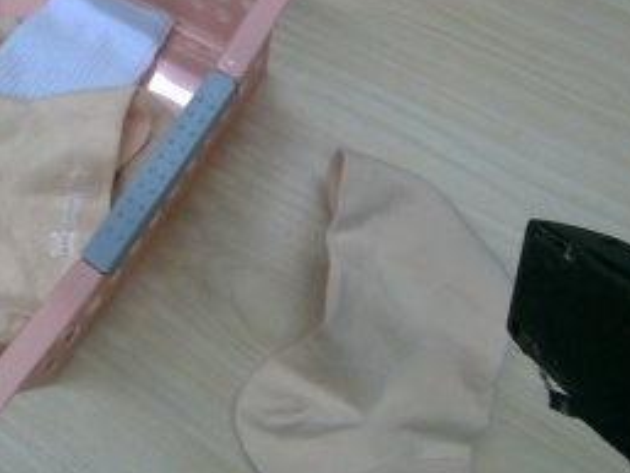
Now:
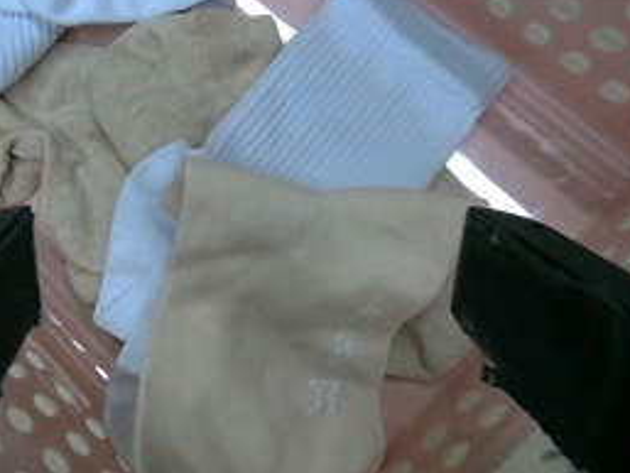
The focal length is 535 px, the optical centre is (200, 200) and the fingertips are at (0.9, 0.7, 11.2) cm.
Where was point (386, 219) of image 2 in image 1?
[73, 107]
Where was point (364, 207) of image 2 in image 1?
[59, 103]
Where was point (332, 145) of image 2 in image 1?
[55, 82]
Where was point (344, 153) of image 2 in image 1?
[64, 85]
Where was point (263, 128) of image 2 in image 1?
[3, 77]
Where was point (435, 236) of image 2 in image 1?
[105, 112]
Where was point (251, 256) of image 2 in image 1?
out of view
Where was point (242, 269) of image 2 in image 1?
out of view
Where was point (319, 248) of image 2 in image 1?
[32, 134]
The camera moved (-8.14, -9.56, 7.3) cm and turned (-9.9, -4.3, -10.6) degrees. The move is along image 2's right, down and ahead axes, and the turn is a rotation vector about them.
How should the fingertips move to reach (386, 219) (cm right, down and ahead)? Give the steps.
Same point in image 1: (73, 107)
Lens distortion: small
With the camera's turn undone = (73, 107) rotated by (9.9, 4.3, 10.6) degrees = (138, -9)
Disparity in x = 138 − 386 = -248 px
Pixels from centre = 138 − 200 = -62 px
Depth = (focal length × move right − pixels from centre × move ahead) / disparity = (535 × (-8.14) − (-62) × 7.3) / (-248) = (-4354.9 − (-452.6)) / (-248) = -3902.3 / (-248) = 15.7 cm
Right of the camera = (x − centre x) × depth / focal length = (386 − 200) × 15.7 / 535 = 5.5 cm
Down from the camera = (y − centre y) × depth / focal length = (219 − 200) × 15.7 / 535 = 0.6 cm
Offset = (right, down, depth) − fingertips = (5.5, 0.6, 15.7) − (0.9, 0.7, 11.2) = (4.6, -0.1, 4.5) cm
Between the fingers? no
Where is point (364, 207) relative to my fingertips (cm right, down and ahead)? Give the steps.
Same point in image 1: (59, 103)
Lens distortion: small
With the camera's turn undone = (59, 103) rotated by (9.9, 4.3, 10.6) degrees = (124, -16)
Disparity in x = 124 − 364 = -240 px
Pixels from centre = 124 − 200 = -76 px
Depth = (focal length × move right − pixels from centre × move ahead) / disparity = (535 × (-8.14) − (-76) × 7.3) / (-240) = (-4354.9 − (-554.8)) / (-240) = -3800.1 / (-240) = 15.8 cm
Right of the camera = (x − centre x) × depth / focal length = (364 − 200) × 15.8 / 535 = 4.8 cm
Down from the camera = (y − centre y) × depth / focal length = (207 − 200) × 15.8 / 535 = 0.2 cm
Offset = (right, down, depth) − fingertips = (4.8, 0.2, 15.8) − (0.9, 0.7, 11.2) = (3.9, -0.5, 4.6) cm
Between the fingers? no
